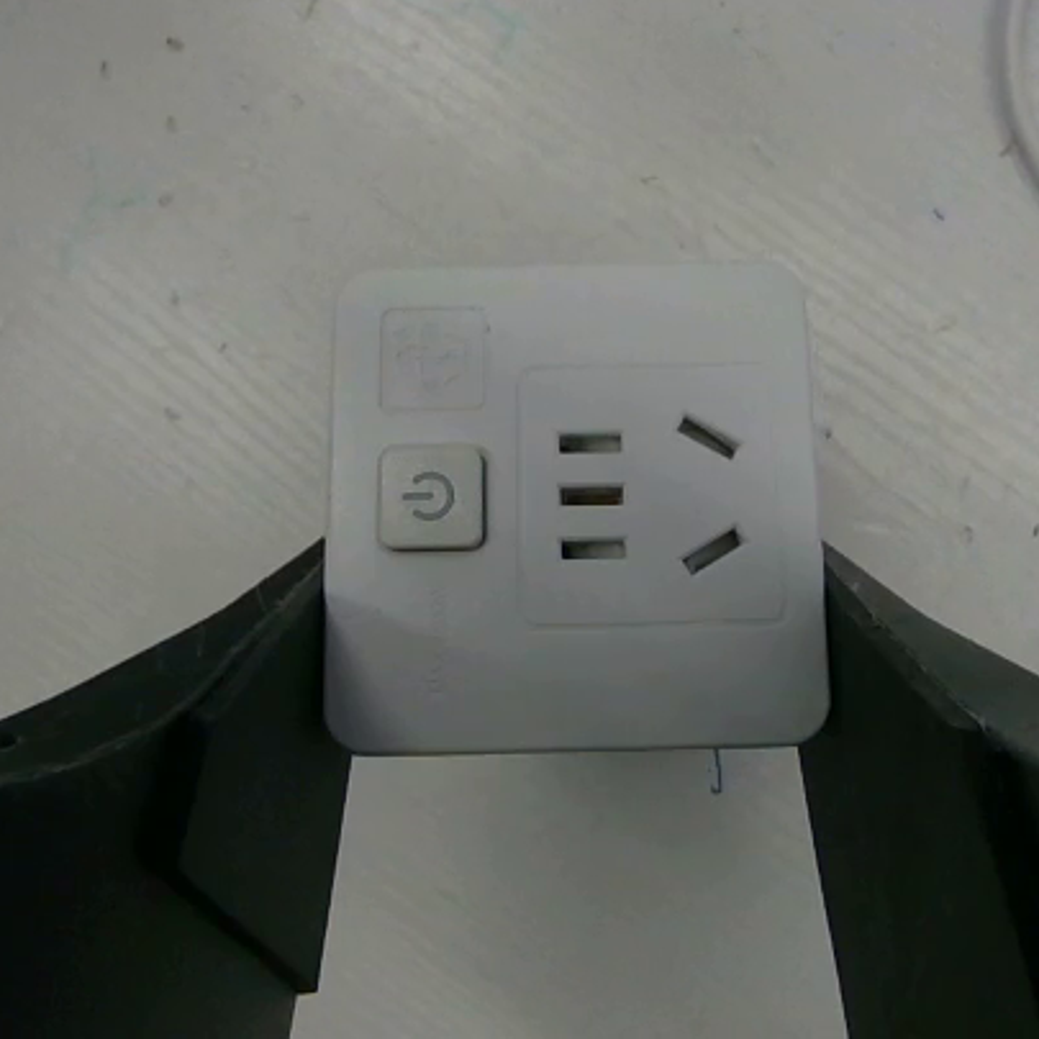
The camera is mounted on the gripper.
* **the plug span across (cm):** 6
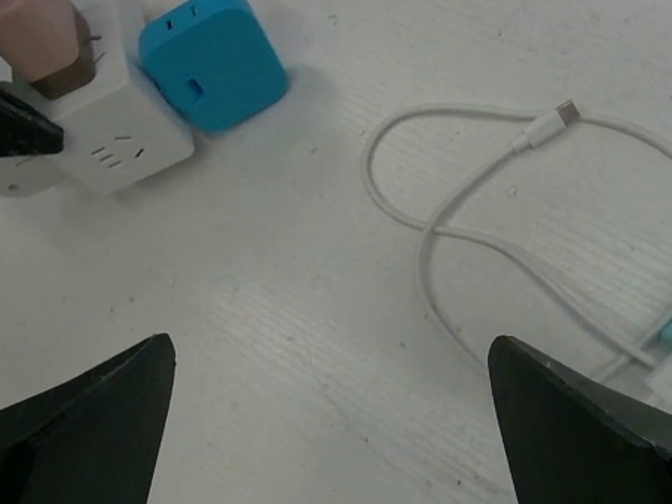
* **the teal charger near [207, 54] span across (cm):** 5
